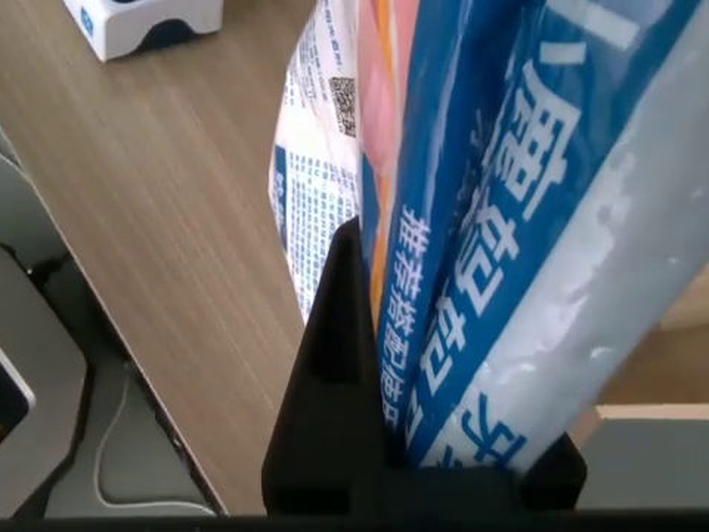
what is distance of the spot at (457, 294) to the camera I'd say 0.061 metres.
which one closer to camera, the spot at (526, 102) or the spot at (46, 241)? The spot at (526, 102) is closer to the camera.
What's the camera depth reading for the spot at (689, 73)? Roughly 0.039 metres.
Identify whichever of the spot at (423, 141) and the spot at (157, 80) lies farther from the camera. The spot at (157, 80) is more distant.
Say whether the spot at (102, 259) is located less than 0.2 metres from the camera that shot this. No
